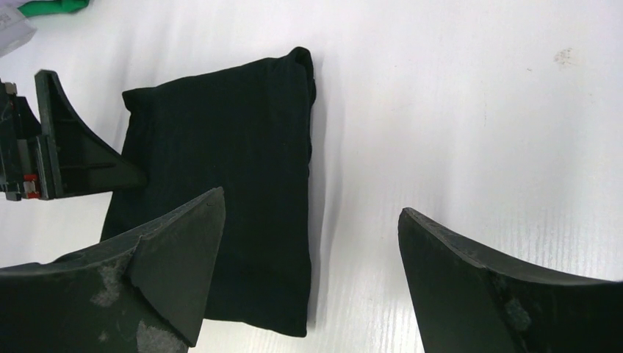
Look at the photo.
Can you tell me whether the surface at (543, 165) or the surface at (292, 157) is closer to the camera? Of the surface at (292, 157) and the surface at (543, 165), the one nearer the lens is the surface at (543, 165).
How far does the surface at (442, 190) lie from the point of view of this shot? A rough figure will do. From where the picture was taken, the surface at (442, 190) is about 23 centimetres away.
What is the true 3D distance from the surface at (442, 190) to the surface at (292, 157)? A rough figure will do. A straight line from the surface at (442, 190) to the surface at (292, 157) would be 12 centimetres long.
What depth does the camera see the surface at (363, 90) at? A rough figure will do. From where the picture was taken, the surface at (363, 90) is about 27 centimetres away.
Tell me the distance between the surface at (363, 90) and the surface at (367, 241). A rough figure will do. The segment joining the surface at (363, 90) and the surface at (367, 241) has a length of 13 centimetres.
Say the depth of the surface at (530, 28). A rough figure will do. Measured from the camera, the surface at (530, 28) is 23 centimetres away.
How far back from the lens is the surface at (51, 189)? A rough figure will do. By my estimate, the surface at (51, 189) is 25 centimetres from the camera.
Looking at this photo, what's the depth of the surface at (367, 241)? A rough figure will do. By my estimate, the surface at (367, 241) is 25 centimetres from the camera.
